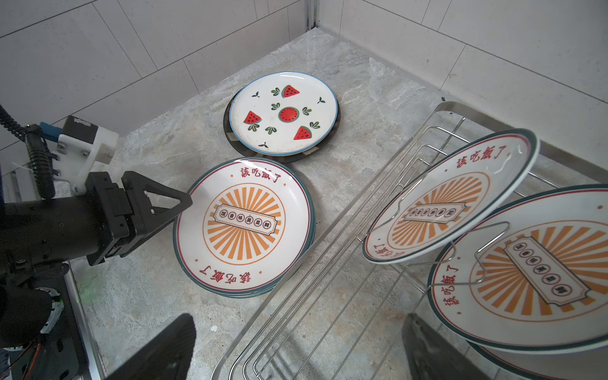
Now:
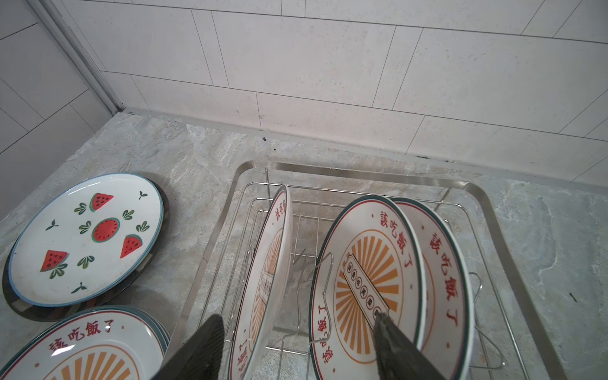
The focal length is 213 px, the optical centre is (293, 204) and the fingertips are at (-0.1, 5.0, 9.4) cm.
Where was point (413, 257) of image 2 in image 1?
out of view
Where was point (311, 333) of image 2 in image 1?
[431, 280]
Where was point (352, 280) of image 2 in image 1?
[520, 256]
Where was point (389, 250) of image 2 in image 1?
out of view
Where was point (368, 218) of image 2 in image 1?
[587, 208]
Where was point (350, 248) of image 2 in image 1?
[528, 231]
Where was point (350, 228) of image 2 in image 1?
[545, 212]
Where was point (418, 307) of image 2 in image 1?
out of view
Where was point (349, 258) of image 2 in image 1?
[521, 239]
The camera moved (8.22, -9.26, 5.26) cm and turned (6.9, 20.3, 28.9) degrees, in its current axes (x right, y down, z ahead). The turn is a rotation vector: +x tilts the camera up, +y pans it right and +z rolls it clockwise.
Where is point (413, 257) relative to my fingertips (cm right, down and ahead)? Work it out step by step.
Match in image 1: out of view, so can't triangulate
Depth ≈ 14.6 cm
Right of the camera ≈ 8.3 cm
Down from the camera ≈ 3.4 cm
From the fingertips = (right, down, depth) - fingertips = (8.3, 3.4, 14.6) - (-0.1, 5.0, 9.4) = (8.4, -1.6, 5.2) cm
Between the fingers? no
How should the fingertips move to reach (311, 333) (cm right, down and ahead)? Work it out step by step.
Match in image 1: (431, 280)
Lens distortion: small
With the camera's turn undone = (431, 280) rotated by (-6.9, -20.3, -28.9) degrees = (367, 244)
Shift in y = 244 - 333 = -89 px
Pixels from centre = 244 - 204 = 40 px
Depth = (focal length · move down - pixels from centre · move ahead) / shift = (213 · (-9.26) - 40 · 5.26) / (-89) = (-1972.38 - 210.4) / (-89) = -2182.78 / (-89) = 24.5 cm
Right of the camera ≈ 2.2 cm
Down from the camera ≈ 13.8 cm
From the fingertips = (right, down, depth) - fingertips = (2.2, 13.8, 24.5) - (-0.1, 5.0, 9.4) = (2.3, 8.8, 15.1) cm
Between the fingers? no
